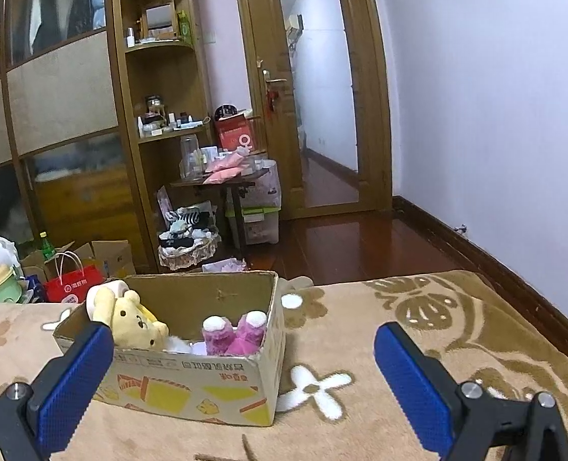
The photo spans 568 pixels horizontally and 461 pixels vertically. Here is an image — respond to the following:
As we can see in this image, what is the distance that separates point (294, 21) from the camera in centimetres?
168.6

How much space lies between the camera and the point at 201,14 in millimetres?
1552

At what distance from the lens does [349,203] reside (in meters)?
2.16

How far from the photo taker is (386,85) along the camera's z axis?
185.9 centimetres

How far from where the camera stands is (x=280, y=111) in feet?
6.06

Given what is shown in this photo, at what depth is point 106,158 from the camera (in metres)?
1.31

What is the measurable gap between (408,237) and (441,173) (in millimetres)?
425

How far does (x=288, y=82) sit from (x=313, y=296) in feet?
5.45

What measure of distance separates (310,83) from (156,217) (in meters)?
1.27

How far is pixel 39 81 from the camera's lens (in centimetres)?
103.5

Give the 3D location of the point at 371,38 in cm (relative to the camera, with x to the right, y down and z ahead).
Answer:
(62.1, -126.3, 173.5)

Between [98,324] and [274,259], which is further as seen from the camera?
[274,259]

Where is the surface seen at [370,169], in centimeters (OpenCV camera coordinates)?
(59.6, -41.2, 206.1)

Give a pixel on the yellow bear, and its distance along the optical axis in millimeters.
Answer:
(130, 321), 289 millimeters

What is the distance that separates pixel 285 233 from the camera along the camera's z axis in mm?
1940

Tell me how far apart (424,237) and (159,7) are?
6.384 ft

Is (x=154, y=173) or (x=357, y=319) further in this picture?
(x=154, y=173)

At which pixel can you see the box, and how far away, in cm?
(195, 384), 25.6 cm
